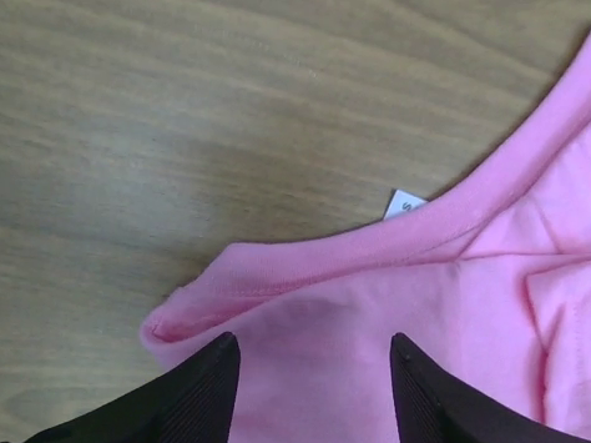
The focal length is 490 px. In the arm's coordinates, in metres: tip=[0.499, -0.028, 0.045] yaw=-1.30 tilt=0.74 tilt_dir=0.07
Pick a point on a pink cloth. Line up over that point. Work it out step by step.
Pink cloth: pixel (342, 391)
Where the gripper would land: (303, 327)
Error right in the picture ~ 0.014 m
Error up in the picture ~ -0.025 m
Picture right, in the arm's axes = (cos(yaw), sin(yaw)) = (cos(-1.30), sin(-1.30)) = (0.267, -0.964)
Picture up, in the arm's axes = (-sin(yaw), cos(yaw)) = (0.964, 0.267)
Move = error right * picture right + error up * picture up = 0.014 * (0.267, -0.964) + (-0.025) * (0.964, 0.267) = (-0.020, -0.020) m
Target = tip + move = (0.499, -0.028) + (-0.020, -0.020) = (0.479, -0.048) m
Length of the move = sqrt((-0.020)**2 + (-0.020)**2) = 0.028 m
Lined up before the move (within 0.02 m)? 0.028 >= 0.02, so no
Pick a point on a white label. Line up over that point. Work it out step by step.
White label: pixel (403, 202)
Where the gripper would land: (303, 327)
Error right in the picture ~ 0.036 m
Error up in the picture ~ 0.043 m
Picture right, in the arm's axes = (cos(yaw), sin(yaw)) = (cos(-1.30), sin(-1.30)) = (0.267, -0.964)
Picture up, in the arm's axes = (-sin(yaw), cos(yaw)) = (0.964, 0.267)
Move = error right * picture right + error up * picture up = 0.036 * (0.267, -0.964) + 0.043 * (0.964, 0.267) = (0.051, -0.023) m
Target = tip + move = (0.499, -0.028) + (0.051, -0.023) = (0.550, -0.051) m
Length of the move = sqrt(0.051**2 + (-0.023)**2) = 0.056 m
Lined up before the move (within 0.02 m)? 0.056 >= 0.02, so no
